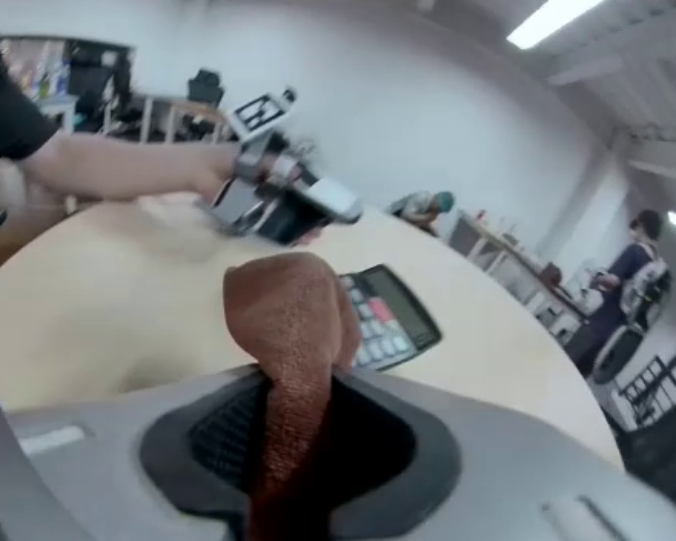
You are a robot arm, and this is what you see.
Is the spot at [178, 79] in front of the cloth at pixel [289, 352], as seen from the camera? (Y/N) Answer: N.
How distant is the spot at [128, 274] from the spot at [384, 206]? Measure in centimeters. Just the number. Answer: 319.5
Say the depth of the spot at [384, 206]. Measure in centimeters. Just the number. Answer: 312.3
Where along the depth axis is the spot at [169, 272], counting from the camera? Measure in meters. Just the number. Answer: 0.201
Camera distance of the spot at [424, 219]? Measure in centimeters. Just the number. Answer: 231.9
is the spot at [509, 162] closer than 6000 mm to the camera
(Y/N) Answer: Y.
